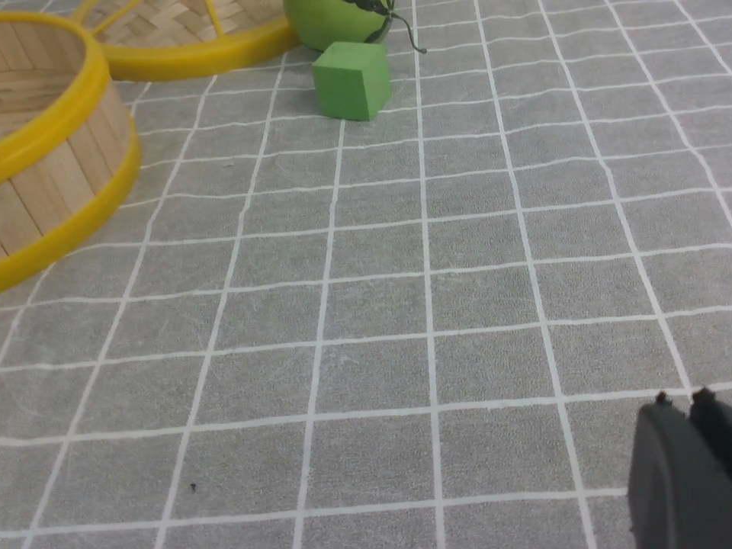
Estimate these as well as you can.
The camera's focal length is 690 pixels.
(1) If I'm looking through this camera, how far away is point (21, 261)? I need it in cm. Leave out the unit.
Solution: 36.0
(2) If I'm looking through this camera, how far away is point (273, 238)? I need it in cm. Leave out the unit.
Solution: 36.0
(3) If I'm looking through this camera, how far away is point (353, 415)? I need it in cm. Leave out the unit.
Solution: 26.9
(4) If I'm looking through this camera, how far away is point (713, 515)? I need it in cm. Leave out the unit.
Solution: 7.9
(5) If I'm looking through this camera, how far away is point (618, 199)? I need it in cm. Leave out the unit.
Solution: 34.4
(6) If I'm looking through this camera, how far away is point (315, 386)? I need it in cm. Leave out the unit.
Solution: 28.2
